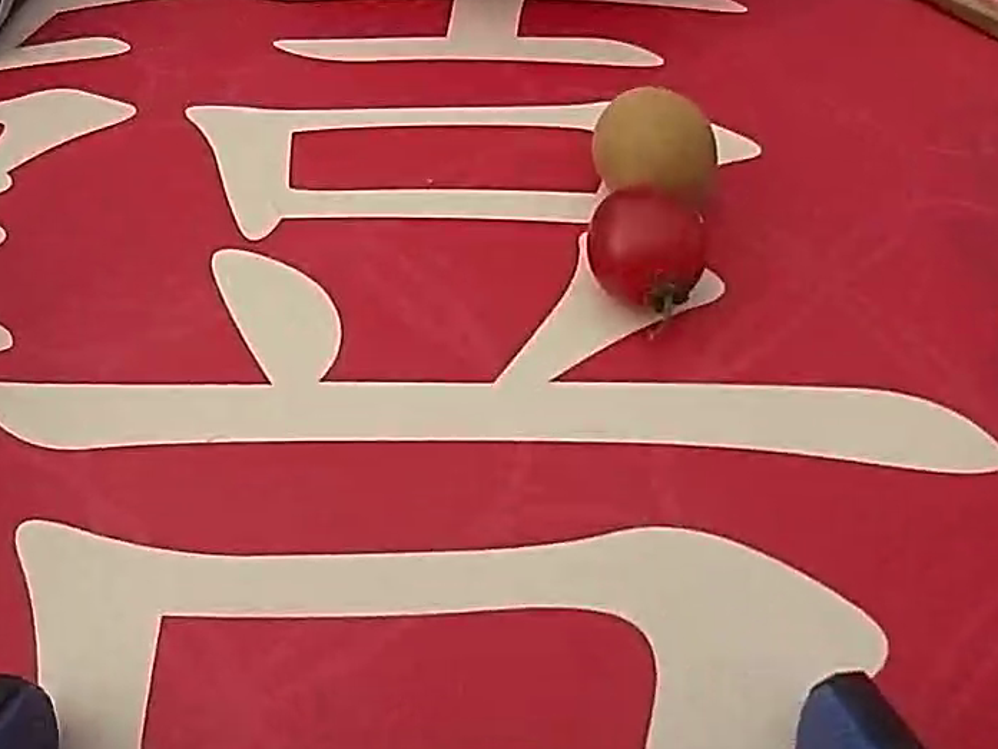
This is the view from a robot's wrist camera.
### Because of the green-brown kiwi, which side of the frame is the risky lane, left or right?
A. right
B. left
A

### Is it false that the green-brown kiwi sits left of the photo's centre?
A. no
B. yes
B

